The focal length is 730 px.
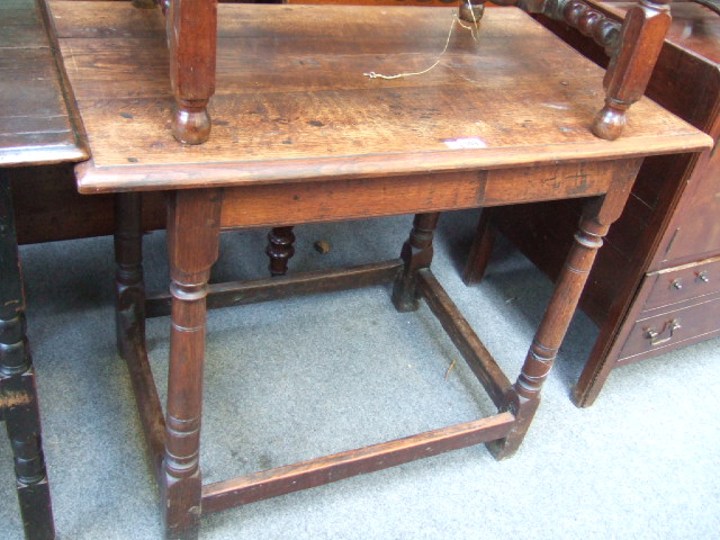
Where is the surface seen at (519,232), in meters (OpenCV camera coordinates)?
(0.41, -0.10, 1.91)

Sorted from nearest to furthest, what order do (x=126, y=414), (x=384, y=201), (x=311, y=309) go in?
(x=384, y=201) → (x=126, y=414) → (x=311, y=309)

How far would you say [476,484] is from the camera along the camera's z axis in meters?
1.51

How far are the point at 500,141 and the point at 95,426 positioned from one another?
99 centimetres

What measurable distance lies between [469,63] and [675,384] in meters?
1.05

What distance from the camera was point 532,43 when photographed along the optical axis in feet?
4.63

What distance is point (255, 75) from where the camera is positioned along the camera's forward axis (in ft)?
3.61

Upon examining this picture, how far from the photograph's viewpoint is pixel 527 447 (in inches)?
63.3

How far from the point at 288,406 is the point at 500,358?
1.84 feet

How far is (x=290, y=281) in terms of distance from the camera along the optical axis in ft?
5.65

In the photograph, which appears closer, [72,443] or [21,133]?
[21,133]

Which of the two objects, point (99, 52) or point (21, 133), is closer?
point (21, 133)

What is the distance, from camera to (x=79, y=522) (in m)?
1.31

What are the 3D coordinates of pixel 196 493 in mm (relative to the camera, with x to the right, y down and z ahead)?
(-274, 374, 1228)

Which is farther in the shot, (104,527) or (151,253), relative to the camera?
(151,253)

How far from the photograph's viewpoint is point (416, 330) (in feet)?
6.10

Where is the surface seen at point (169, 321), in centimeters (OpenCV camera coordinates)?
(-46, 12, 176)

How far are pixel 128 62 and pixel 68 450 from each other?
0.78m

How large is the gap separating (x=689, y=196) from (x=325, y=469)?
87cm

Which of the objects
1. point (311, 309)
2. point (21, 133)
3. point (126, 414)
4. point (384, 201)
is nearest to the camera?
point (21, 133)

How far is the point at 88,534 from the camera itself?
1294mm

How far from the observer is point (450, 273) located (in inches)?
83.0

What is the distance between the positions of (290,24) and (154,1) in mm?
237
